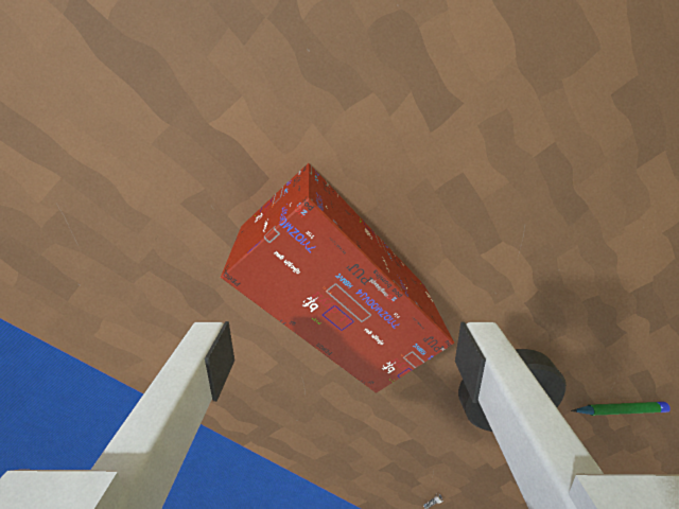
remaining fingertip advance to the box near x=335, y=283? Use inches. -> Approx. 2.0 in.
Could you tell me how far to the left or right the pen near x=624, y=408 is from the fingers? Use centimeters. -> Looks like 27.9 cm right.
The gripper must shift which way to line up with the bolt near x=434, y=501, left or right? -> That's right.
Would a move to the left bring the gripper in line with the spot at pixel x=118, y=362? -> Yes.
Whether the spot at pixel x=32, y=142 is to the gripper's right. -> No.
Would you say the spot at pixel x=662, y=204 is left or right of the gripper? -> Right, judging by the image.
